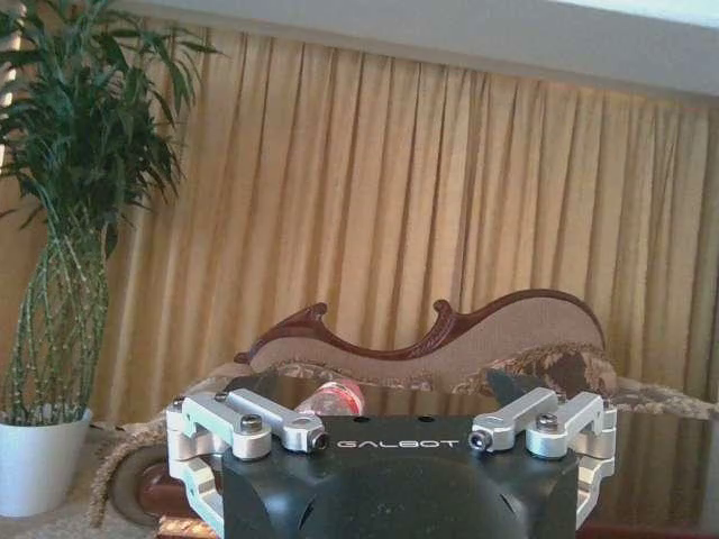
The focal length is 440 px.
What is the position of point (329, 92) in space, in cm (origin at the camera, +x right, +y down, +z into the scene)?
(-18.0, -104.8, 253.0)

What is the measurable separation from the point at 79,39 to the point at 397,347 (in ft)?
6.647

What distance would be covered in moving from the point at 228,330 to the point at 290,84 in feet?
4.715

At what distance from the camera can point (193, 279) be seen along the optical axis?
2.447 metres

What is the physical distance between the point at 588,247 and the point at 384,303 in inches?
50.45

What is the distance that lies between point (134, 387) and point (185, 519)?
2331 millimetres

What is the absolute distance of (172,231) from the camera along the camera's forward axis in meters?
2.433

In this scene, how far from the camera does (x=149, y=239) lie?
242.5 centimetres

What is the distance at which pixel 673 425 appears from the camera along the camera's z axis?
762mm

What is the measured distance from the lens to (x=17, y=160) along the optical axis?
5.593 ft

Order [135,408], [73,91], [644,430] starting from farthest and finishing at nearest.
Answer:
[135,408]
[73,91]
[644,430]

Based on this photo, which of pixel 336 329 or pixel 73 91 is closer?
pixel 73 91

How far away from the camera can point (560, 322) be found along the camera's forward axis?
2.016m

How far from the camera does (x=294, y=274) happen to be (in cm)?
248.9

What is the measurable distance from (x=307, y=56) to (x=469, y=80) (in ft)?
3.119

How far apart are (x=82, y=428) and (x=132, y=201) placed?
3.146ft

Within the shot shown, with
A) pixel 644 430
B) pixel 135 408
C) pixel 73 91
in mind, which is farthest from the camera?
pixel 135 408

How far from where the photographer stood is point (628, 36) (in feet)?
6.528

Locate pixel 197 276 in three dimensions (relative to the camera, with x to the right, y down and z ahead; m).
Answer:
(-0.909, 0.009, 2.450)

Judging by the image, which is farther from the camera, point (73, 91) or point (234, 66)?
point (234, 66)

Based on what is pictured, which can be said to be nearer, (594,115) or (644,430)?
(644,430)

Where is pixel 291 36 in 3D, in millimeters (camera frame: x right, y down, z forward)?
(-394, -1351, 2486)

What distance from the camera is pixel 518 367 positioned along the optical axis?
5.831 ft
